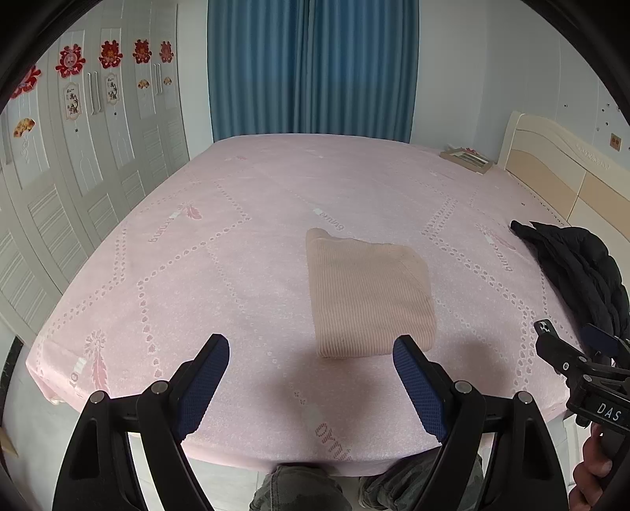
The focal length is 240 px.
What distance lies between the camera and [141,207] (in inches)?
29.84

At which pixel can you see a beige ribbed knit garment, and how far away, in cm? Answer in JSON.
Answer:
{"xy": [366, 292], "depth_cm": 38.0}

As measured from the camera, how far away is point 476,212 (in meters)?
0.765

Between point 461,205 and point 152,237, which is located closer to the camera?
point 152,237

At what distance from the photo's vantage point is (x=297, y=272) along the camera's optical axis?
1.659 ft

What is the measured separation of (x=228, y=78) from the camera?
162.9 cm

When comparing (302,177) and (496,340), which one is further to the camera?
(302,177)

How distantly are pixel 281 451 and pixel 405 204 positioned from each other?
770 millimetres

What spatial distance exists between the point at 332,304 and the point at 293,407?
0.165m

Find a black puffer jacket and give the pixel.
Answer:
(579,267)

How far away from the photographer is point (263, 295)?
46.0cm

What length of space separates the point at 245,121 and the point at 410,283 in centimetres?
230.2

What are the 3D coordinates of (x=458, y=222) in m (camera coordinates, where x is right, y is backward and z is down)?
(0.492, -0.688, -0.168)

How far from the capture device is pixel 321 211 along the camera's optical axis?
2.276ft

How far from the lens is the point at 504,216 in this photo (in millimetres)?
770

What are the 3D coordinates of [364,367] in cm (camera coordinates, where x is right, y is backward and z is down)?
(8.2, -34.6, 14.4)

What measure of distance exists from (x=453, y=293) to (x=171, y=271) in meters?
0.639

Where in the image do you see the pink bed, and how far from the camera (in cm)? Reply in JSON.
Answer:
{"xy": [236, 255], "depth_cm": 54.3}

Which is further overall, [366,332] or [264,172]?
[264,172]

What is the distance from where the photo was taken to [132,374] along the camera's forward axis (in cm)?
31.4
